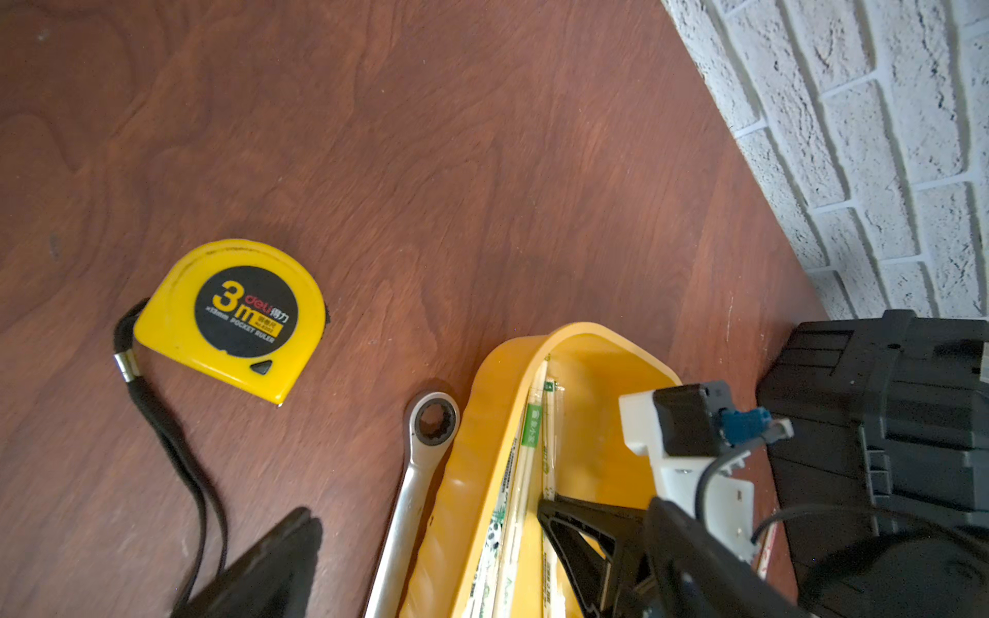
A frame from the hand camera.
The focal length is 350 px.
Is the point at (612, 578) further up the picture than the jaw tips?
no
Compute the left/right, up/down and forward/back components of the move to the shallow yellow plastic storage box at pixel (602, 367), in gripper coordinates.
right by 8.3 cm, down by 6.0 cm, forward by 14.7 cm
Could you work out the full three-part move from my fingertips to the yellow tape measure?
left by 10.0 cm, up by 2.5 cm, forward by 5.9 cm
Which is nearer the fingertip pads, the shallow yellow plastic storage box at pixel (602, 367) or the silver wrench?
the silver wrench
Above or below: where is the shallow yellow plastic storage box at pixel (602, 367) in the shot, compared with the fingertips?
above
